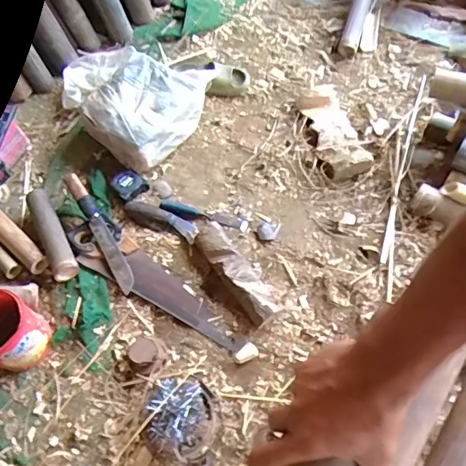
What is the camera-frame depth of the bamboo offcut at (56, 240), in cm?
118.5
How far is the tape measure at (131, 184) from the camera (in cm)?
125.3
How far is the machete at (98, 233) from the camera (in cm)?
117.2
